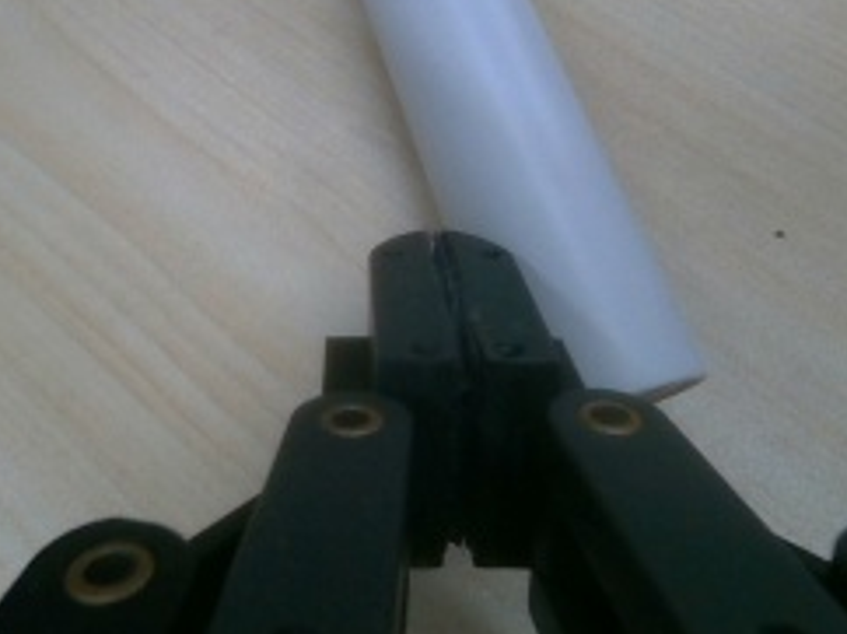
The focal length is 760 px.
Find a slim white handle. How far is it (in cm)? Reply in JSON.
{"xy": [526, 190], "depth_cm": 11.0}
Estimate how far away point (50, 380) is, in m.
0.120
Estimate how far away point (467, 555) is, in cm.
10.0
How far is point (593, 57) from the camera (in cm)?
13.7
